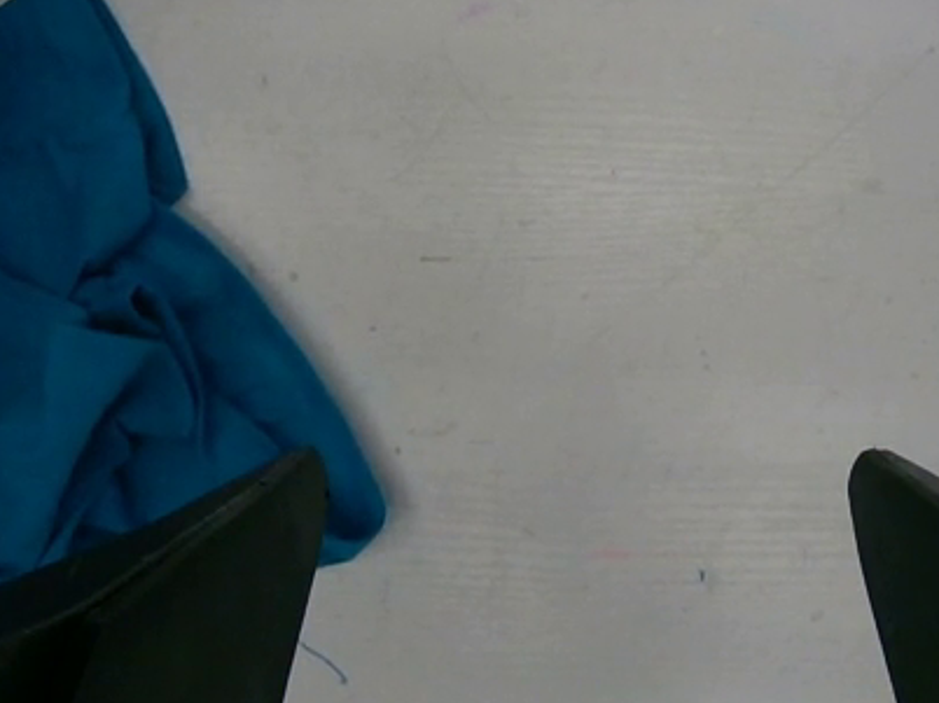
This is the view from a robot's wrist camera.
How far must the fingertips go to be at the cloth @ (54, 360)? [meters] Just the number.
0.197
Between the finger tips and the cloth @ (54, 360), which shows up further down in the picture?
the finger tips
